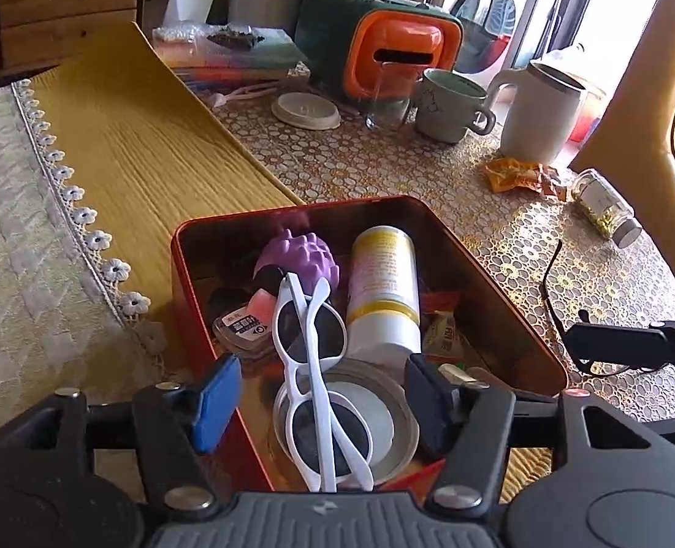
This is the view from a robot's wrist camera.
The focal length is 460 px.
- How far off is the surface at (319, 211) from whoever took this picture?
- Roughly 29.7 cm.
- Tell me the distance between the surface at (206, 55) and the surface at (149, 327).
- Roughly 38.3 cm.
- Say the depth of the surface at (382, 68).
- Roughly 50.5 cm.
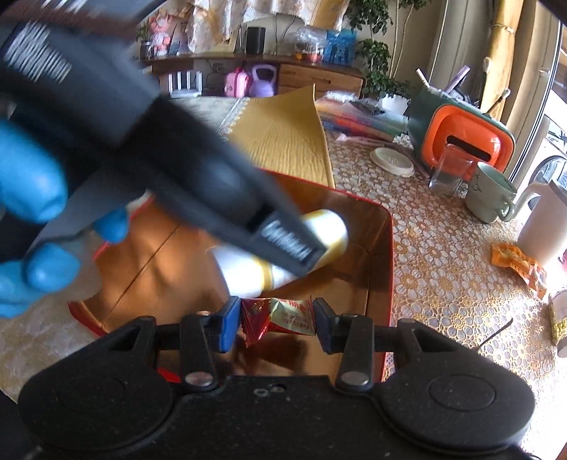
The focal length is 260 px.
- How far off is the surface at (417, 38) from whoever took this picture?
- Roughly 109.2 cm.
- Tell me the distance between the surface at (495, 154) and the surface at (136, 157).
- Roughly 51.9 cm.
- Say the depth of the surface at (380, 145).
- Roughly 45.7 cm.
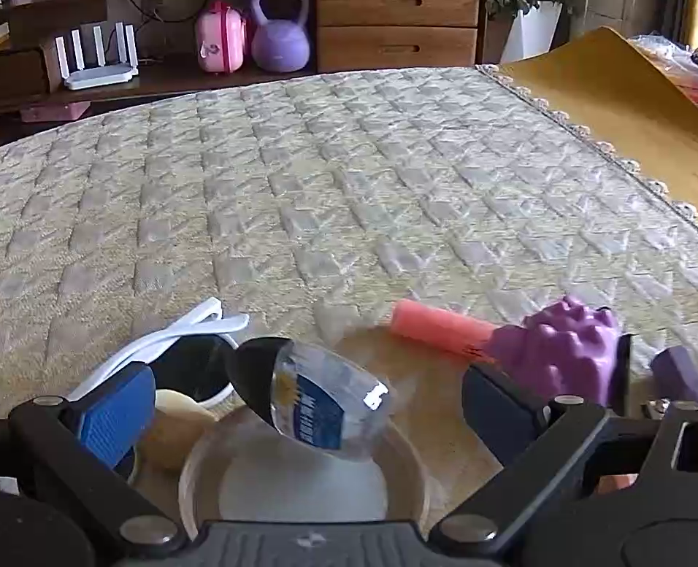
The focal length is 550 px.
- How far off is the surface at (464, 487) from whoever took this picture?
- Roughly 18.4 cm.
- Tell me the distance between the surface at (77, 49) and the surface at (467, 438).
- Roughly 174.4 cm.
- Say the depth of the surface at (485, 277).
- Roughly 28.1 cm.
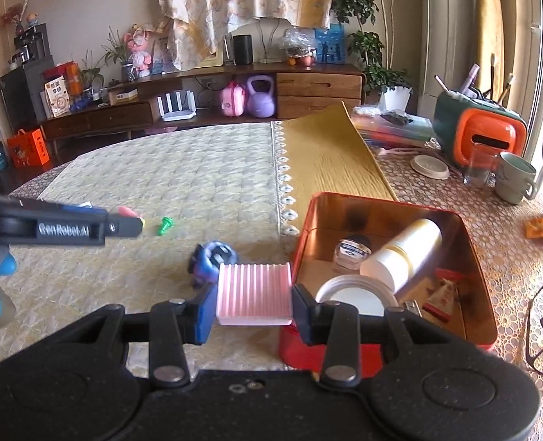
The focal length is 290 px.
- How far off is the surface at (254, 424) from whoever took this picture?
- Roughly 4.3 cm.
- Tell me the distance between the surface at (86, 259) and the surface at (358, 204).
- Roughly 35.4 cm.
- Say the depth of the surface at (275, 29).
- Roughly 164.1 cm.
